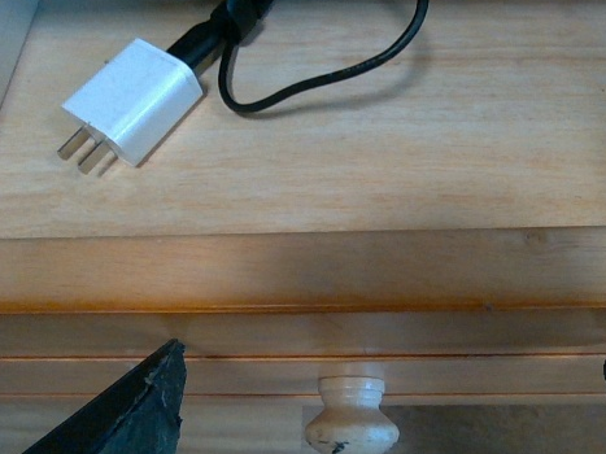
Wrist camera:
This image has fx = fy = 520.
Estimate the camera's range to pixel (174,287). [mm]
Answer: Around 88 millimeters
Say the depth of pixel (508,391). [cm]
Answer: Around 14.4 centimeters
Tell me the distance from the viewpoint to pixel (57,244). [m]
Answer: Around 0.090 meters
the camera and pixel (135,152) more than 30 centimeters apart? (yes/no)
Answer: No
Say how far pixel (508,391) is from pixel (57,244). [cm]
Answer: Around 12.3 centimeters
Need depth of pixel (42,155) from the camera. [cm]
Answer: Around 22.8 centimeters
